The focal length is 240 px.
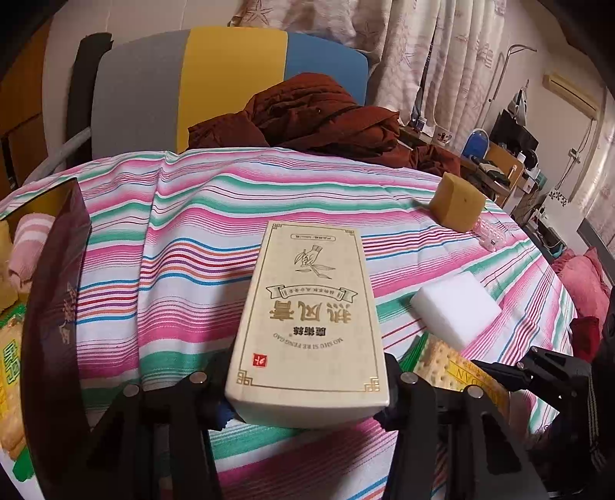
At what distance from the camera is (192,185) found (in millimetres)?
225

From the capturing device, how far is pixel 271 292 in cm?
9.5

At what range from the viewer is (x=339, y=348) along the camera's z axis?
79 millimetres

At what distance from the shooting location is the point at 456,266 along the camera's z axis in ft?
0.78

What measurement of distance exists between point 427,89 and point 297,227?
1.49 meters

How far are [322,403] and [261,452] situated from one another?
0.05 metres

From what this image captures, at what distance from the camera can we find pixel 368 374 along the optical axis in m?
0.07

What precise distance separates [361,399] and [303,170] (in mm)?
303

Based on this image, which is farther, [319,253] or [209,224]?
[209,224]

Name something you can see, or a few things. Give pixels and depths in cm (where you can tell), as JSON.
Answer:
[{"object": "striped tablecloth", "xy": [192, 239], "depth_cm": 15.3}, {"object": "brown jacket", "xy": [315, 115], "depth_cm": 32.9}, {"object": "dark maroon box", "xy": [54, 308]}]

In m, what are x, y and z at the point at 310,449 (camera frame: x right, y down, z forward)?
(0.004, 0.087, 0.089)

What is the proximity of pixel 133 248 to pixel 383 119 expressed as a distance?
0.40m

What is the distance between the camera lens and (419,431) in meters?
0.05

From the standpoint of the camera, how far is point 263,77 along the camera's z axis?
63.7 cm

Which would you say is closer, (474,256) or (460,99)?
(474,256)

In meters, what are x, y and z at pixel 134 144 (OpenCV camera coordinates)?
(-0.609, -0.450, 0.608)

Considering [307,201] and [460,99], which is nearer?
[307,201]

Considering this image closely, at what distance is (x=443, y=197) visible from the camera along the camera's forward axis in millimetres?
288
